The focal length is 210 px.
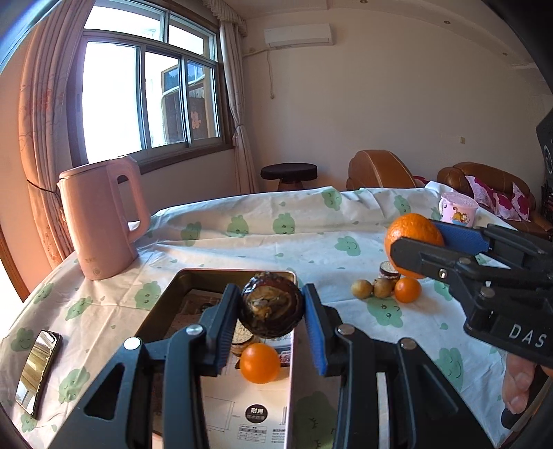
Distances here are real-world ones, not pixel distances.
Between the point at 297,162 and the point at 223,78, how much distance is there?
1.36m

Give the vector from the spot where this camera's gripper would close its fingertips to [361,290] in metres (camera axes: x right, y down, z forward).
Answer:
(0.112, 0.031, 0.105)

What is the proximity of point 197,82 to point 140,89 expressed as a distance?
87.7 centimetres

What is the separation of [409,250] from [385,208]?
1.229ft

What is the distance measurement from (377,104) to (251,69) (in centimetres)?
157.1

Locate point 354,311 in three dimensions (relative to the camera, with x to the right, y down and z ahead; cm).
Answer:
(10.0, 8.9, 22.5)

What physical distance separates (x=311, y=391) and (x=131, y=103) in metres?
1.66

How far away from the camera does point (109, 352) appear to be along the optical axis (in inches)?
6.70

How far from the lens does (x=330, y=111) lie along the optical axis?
6.757 ft

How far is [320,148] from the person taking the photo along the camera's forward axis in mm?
2299

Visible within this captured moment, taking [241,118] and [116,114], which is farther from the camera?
[241,118]

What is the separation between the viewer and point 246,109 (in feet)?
7.22

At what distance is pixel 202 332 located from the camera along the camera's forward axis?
0.07 metres

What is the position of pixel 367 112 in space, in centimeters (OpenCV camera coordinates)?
(111.5, -142.9, 194.3)

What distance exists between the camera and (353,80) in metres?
1.80

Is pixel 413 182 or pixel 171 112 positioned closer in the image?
pixel 413 182

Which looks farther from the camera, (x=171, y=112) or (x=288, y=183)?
(x=288, y=183)

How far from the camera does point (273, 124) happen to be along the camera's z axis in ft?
7.52

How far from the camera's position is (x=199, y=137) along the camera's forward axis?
1840 millimetres

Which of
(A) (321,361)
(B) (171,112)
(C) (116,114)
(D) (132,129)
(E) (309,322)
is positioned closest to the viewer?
(A) (321,361)

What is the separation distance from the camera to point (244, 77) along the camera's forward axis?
6.816 ft

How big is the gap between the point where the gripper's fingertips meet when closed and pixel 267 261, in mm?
193

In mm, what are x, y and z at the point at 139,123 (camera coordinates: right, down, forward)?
(-906, -777, 1097)

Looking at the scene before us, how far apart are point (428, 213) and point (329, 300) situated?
0.39m

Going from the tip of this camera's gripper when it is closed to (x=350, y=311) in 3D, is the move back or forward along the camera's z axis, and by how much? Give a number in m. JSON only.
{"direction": "forward", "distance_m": 0.095}

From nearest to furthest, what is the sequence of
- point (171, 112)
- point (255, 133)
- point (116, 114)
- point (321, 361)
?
point (321, 361), point (116, 114), point (171, 112), point (255, 133)

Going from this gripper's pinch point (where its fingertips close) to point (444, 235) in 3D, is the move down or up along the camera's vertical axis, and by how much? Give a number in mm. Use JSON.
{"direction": "up", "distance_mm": 35}
